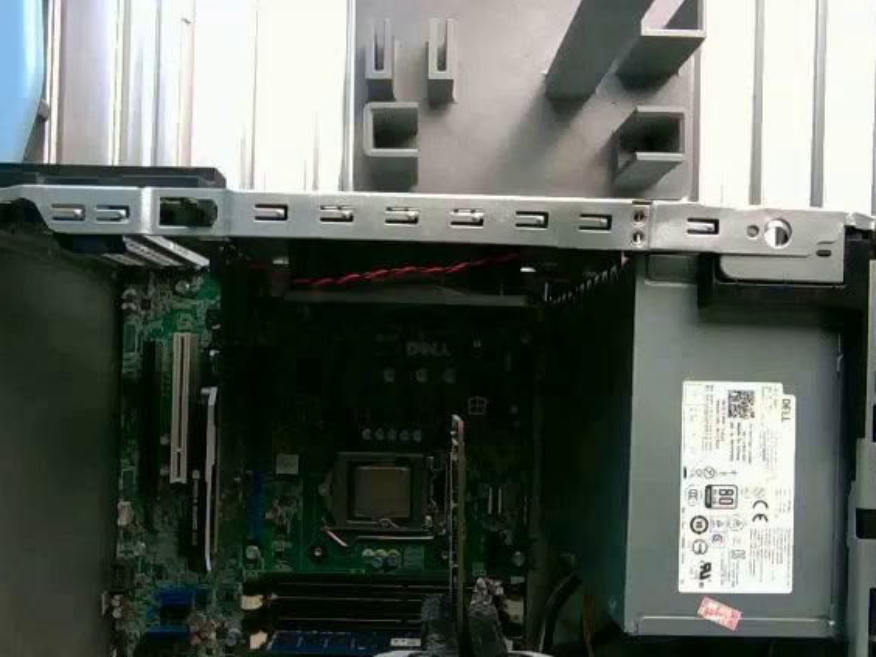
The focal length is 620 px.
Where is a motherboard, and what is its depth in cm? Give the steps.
Position in the image: (288, 527)
Opposite edges: (121, 474), (530, 497)
Size in pixels = sqrt((530 - 121)**2 + (497 - 474)**2) = 410 px
Physical size ~ 24.3 cm
Depth = focal length * physical size / size in pixels = 620 * 24.3 / 410 = 36.7 cm
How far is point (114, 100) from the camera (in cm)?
37.2
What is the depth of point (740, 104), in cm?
37.9
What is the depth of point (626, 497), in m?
0.228
